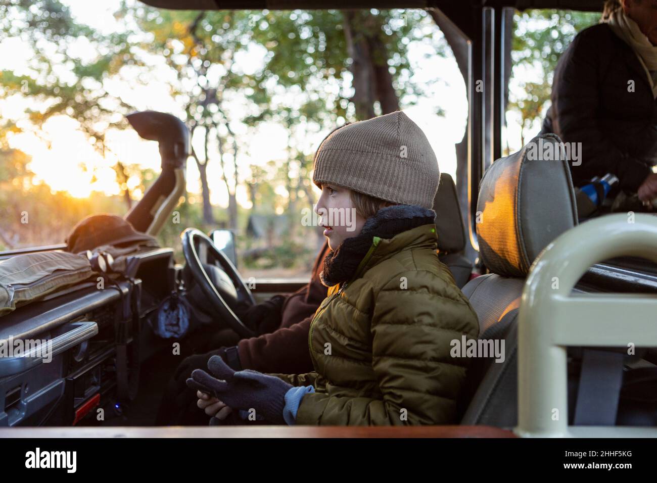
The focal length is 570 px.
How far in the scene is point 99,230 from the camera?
2.53m

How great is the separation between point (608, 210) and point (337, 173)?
118 cm

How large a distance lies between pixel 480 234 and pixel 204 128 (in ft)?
42.4

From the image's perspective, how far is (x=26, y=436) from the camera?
0.84 meters

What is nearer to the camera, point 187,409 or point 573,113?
point 187,409

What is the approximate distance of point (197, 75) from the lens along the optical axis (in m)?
12.7

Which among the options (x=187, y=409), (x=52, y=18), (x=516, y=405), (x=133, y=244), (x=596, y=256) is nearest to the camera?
(x=596, y=256)

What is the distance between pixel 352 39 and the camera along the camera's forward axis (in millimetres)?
7469

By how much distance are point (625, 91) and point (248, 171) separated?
16.5 m

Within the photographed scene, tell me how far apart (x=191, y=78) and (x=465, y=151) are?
33.3 ft

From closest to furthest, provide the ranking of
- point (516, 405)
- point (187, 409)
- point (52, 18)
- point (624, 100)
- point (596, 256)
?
point (596, 256)
point (516, 405)
point (187, 409)
point (624, 100)
point (52, 18)

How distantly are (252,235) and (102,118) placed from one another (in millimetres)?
5335

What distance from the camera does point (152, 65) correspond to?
41.4 ft

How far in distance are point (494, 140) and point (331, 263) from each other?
4.62 ft

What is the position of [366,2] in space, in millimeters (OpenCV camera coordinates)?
(169, -1059, 2516)

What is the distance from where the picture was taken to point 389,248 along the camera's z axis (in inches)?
52.0

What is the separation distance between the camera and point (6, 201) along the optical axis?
1355 cm

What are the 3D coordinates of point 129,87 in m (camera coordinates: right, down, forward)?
(-4.43, -3.43, 12.63)

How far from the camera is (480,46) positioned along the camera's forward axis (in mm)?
2453

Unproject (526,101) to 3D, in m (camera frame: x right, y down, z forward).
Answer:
(3.32, -2.34, 9.50)

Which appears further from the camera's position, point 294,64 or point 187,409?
point 294,64

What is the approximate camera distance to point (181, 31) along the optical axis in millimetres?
10969

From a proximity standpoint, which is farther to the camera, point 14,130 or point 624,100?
point 14,130
